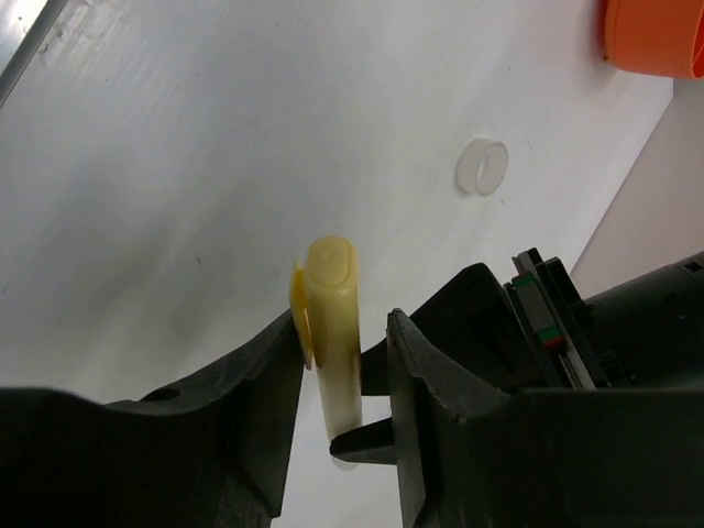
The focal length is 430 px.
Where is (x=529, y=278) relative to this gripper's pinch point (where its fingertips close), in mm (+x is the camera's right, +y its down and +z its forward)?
(65, -13, 4)

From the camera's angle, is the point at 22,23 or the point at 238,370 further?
the point at 22,23

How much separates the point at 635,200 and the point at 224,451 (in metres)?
0.77

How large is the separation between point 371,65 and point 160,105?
0.444 feet

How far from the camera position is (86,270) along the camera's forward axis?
21.0 cm

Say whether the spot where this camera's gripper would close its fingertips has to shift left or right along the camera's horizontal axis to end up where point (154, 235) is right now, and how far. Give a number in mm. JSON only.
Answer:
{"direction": "left", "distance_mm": 103}

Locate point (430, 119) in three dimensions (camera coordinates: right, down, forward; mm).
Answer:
(53, -109, 333)

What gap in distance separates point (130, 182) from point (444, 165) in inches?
9.71

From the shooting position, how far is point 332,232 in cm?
31.0

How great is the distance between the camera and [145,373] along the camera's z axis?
253mm

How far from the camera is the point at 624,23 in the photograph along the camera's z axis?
16.30 inches

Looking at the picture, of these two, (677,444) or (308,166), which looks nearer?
(677,444)

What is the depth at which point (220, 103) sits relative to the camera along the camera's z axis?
0.730ft

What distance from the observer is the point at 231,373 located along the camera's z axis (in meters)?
0.09

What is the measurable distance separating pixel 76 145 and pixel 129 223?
0.04 m

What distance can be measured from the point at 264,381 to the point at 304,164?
7.88 inches

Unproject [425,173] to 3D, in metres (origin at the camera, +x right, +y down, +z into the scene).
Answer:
(0.052, -0.072, 0.354)

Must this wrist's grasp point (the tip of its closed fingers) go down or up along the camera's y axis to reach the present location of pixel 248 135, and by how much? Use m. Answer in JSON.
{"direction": "up", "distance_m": 0.089}

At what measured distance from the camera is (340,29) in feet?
0.83

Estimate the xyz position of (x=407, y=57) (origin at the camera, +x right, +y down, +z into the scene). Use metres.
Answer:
(0.031, -0.139, 0.294)

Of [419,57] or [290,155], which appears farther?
[419,57]

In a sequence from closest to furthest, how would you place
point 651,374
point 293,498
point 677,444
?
point 677,444 < point 651,374 < point 293,498

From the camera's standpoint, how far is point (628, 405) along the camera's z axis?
3.3cm

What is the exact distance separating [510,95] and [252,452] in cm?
39.5

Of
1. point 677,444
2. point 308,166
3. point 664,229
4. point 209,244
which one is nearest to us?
point 677,444

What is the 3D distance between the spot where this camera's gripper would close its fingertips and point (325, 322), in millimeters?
22

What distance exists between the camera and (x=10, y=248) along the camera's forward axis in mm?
186
